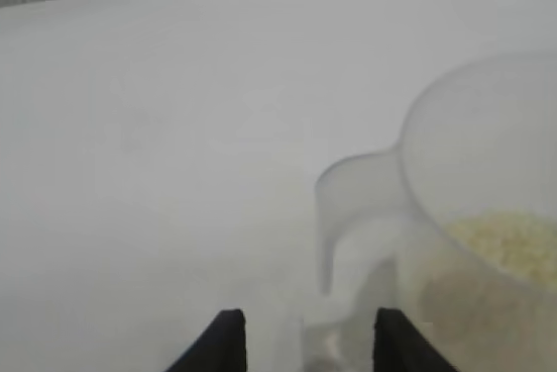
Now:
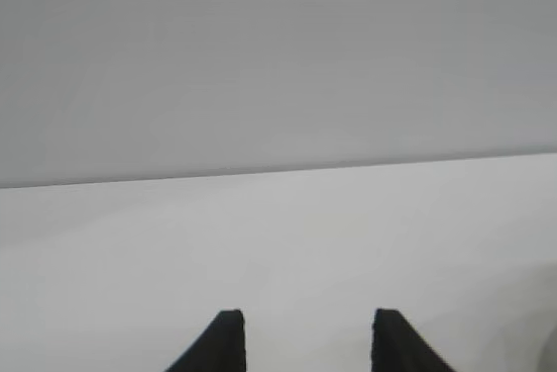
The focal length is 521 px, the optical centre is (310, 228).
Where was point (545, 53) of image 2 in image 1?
out of view
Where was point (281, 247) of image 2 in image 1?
[221, 80]
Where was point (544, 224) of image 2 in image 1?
out of view
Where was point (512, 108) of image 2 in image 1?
out of view
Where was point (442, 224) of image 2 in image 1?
[520, 20]
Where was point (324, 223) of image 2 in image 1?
[302, 39]
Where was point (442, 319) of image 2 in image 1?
[542, 173]
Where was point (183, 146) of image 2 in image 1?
out of view
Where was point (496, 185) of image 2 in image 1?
out of view
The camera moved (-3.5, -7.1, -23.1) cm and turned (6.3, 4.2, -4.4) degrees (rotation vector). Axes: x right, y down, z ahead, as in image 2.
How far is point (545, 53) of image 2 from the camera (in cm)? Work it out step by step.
Same point in image 1: out of view, so can't triangulate
Estimated depth ≈ 54.7 cm
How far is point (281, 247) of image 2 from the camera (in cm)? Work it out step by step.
Same point in image 1: (221, 80)
Lens distortion: small
Without the rotation = (221, 80) rotated by (-6.3, -4.2, 4.4) degrees = (193, 131)
Shift in y = 131 − 247 = -116 px
Pixels from centre = 131 − 228 = -97 px
Depth = (focal length × move down − pixels from centre × move ahead) / shift = (521 × (-7.1) − (-97) × (-23.1)) / (-116) = (-3699.1 − 2240.7) / (-116) = -5939.8 / (-116) = 51.2 cm
